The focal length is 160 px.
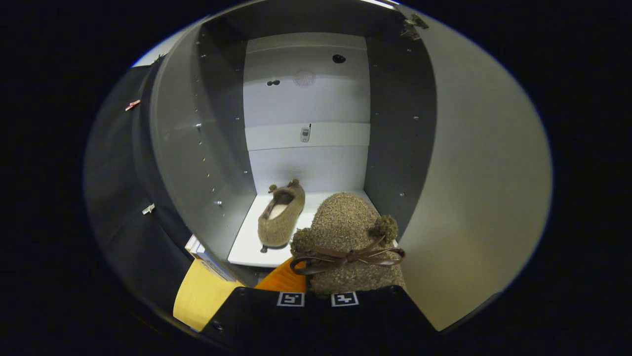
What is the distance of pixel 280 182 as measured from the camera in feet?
1.602

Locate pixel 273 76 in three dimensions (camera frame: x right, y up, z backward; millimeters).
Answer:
(-123, 326, -324)

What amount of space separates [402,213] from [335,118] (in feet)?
1.042

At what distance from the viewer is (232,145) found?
1.061 ft

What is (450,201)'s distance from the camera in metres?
0.148

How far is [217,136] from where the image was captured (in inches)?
9.92

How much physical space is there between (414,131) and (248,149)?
0.410 metres

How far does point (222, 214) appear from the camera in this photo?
26.5 centimetres

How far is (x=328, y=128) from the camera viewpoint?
0.414 m

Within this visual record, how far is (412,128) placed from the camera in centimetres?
21.6

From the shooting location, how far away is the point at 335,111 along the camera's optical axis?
1.279ft

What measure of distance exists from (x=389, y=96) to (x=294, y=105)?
24.1cm

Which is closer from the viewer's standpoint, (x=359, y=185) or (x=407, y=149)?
(x=407, y=149)

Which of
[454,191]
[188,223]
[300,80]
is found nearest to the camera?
[454,191]

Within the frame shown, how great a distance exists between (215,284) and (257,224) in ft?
1.459

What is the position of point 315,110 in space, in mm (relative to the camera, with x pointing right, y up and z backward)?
(-12, 225, -385)

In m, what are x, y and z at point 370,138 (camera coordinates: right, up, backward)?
(0.140, 0.146, -0.420)

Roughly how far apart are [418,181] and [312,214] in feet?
0.867

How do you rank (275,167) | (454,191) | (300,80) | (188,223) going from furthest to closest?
1. (275,167)
2. (300,80)
3. (188,223)
4. (454,191)

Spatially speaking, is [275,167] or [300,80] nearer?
[300,80]

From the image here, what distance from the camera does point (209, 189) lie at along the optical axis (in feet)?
0.753

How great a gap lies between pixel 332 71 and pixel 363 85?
0.096 m

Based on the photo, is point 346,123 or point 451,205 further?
point 346,123
